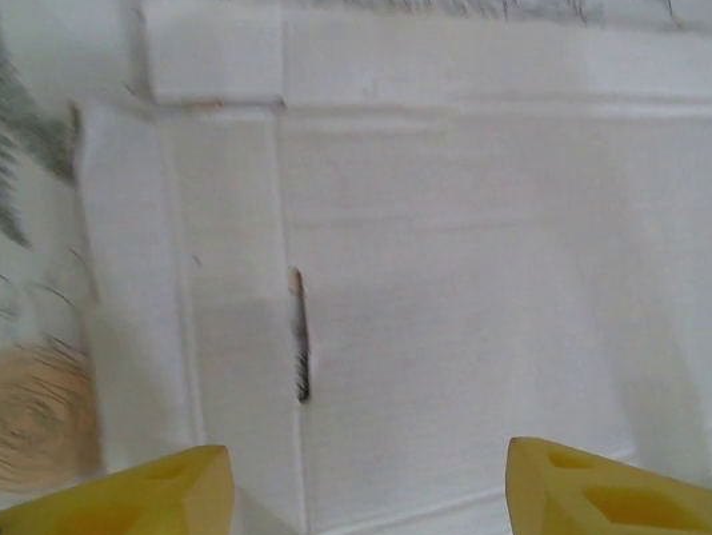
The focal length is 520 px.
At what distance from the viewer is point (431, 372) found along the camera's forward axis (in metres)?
0.170

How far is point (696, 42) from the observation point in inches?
7.65

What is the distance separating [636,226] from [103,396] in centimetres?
18.8

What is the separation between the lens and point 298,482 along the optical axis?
15.8cm

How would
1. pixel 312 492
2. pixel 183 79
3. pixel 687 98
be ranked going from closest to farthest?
pixel 183 79 < pixel 312 492 < pixel 687 98

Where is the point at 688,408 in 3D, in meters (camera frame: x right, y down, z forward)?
(0.140, 0.059, 0.215)

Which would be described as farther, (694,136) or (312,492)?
(694,136)

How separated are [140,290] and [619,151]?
167 mm

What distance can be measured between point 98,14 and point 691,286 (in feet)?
0.739

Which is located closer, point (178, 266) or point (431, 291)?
point (178, 266)

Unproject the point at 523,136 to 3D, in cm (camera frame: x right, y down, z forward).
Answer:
(5.5, -4.3, 17.2)

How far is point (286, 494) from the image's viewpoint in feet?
0.515

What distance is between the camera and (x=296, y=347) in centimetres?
15.3

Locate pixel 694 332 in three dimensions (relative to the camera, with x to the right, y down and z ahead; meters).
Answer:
(0.139, 0.027, 0.211)

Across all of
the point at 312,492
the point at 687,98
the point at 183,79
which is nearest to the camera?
the point at 183,79

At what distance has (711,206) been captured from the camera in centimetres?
20.7

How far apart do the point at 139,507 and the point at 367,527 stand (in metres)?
0.115

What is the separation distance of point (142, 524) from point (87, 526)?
0.044 feet

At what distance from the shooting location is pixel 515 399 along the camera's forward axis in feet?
0.601

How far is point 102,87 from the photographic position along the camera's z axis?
0.421 feet

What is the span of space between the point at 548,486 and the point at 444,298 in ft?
0.324

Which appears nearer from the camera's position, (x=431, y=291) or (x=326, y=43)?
(x=326, y=43)

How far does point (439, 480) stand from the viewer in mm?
176
